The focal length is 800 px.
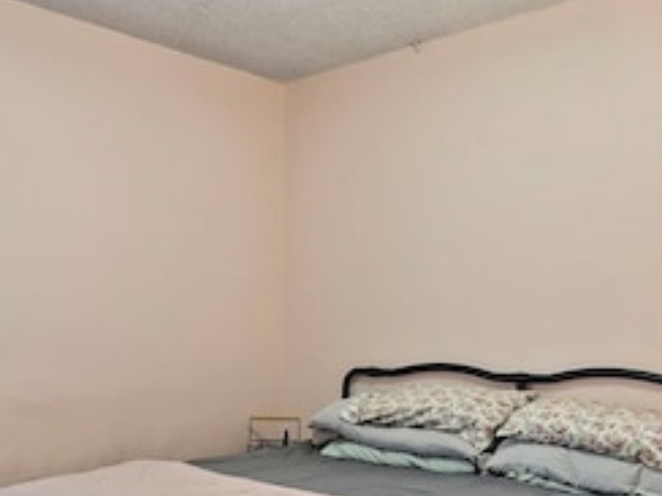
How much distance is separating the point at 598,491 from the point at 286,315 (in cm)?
231

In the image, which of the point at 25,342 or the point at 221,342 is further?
the point at 221,342

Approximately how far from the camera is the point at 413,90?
4281 millimetres

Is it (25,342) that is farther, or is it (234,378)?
(234,378)

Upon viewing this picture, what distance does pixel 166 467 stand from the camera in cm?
304

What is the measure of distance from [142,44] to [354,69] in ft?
3.80

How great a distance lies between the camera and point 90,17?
150 inches

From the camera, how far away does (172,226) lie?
13.8ft

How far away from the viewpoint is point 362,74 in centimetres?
451

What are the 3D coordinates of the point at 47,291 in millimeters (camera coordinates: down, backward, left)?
(206, -3613, 1318)

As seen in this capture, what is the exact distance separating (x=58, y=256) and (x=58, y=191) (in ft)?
1.00

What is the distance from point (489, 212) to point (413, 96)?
0.78m

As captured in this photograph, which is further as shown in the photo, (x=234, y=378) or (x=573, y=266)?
(x=234, y=378)

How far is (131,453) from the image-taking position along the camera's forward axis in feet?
12.7

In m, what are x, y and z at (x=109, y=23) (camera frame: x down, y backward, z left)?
(-1.06, -3.88, 1.07)

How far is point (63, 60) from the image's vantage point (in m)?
3.77

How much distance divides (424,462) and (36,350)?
180 cm

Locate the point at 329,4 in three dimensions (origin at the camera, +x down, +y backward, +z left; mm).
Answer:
(-1072, -3722, 23)

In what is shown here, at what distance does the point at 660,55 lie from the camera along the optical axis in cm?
352

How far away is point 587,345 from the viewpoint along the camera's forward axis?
3568 mm

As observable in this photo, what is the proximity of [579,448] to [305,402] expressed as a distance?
1896 millimetres
